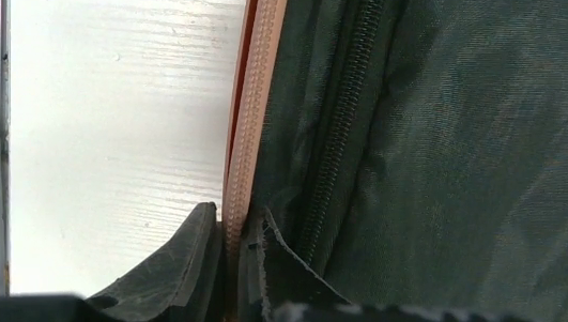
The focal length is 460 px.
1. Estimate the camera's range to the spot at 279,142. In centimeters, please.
23.3
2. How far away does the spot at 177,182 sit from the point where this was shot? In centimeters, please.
24.1
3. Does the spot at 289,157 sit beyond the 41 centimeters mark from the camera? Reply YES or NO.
NO.
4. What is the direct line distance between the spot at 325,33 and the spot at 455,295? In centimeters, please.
16.0
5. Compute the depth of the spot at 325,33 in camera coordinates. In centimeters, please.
22.4
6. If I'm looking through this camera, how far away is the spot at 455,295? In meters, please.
0.262
